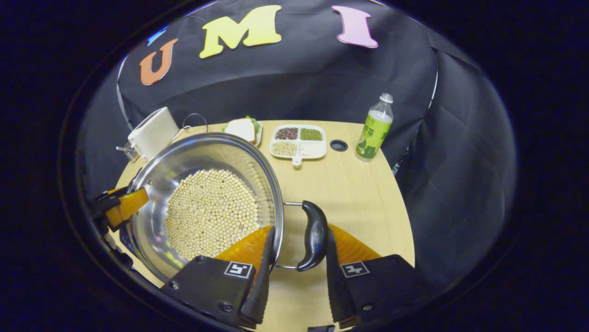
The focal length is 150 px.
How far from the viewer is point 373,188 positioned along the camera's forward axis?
0.331 m

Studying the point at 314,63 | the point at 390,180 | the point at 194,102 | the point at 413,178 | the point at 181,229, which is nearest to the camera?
the point at 181,229

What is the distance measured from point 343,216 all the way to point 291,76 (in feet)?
1.894

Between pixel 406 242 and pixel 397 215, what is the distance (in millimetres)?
84

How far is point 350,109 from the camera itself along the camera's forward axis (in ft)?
1.940

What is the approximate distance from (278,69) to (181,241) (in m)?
0.655

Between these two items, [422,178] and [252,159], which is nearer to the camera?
[252,159]

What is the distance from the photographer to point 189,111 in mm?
547

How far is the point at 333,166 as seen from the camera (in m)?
0.381

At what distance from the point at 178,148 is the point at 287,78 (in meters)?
0.502

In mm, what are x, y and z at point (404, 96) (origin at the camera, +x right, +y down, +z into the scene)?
(523, -401, 482)

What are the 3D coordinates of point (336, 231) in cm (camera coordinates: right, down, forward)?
(3.7, 6.4, 12.0)

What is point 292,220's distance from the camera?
0.285m

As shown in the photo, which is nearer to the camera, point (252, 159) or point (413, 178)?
point (252, 159)

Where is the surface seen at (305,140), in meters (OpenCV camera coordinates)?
(0.029, -0.096, 0.420)

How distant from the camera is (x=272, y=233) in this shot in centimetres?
11.9

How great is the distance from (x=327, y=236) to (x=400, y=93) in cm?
75.8

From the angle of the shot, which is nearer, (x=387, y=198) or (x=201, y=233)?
(x=201, y=233)

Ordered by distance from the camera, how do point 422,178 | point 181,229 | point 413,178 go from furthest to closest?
point 413,178, point 422,178, point 181,229

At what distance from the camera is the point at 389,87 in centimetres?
47.1

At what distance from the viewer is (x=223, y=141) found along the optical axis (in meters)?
0.196

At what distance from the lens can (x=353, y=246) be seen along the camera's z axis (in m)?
0.091

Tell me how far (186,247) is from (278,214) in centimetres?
17.6
